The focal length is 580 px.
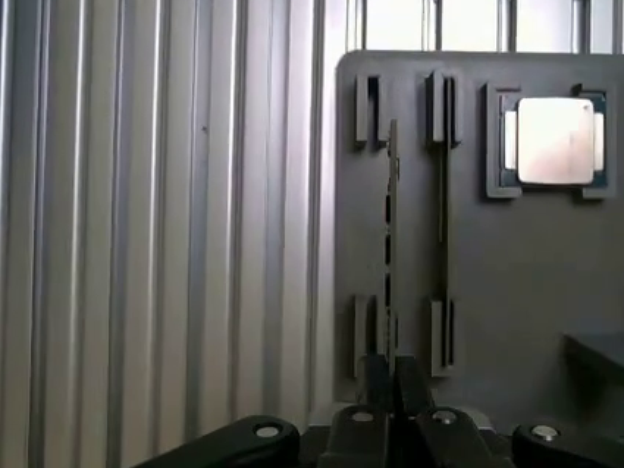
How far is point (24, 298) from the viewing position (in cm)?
30.5

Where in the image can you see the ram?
[391,234]

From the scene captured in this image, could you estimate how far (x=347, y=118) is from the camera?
0.955 feet

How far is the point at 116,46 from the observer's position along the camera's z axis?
0.993ft

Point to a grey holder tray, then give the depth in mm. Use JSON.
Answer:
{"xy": [520, 276], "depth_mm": 286}

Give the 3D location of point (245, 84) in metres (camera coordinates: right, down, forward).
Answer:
(-0.034, -0.078, 0.300)

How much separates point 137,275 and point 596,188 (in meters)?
0.234

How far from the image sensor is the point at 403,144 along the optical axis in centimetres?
28.8

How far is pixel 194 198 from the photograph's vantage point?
0.303 meters

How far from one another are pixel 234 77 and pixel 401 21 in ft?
0.303

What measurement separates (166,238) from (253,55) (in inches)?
4.14

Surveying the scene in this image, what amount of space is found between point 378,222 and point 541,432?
0.634 feet

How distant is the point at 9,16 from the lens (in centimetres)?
30.3

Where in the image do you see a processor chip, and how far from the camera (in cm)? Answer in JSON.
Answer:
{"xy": [552, 140], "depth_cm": 27.2}

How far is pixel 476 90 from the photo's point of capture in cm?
28.5

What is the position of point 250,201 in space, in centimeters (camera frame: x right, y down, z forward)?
(-3.2, -1.7, 30.0)

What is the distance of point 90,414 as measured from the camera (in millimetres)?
304
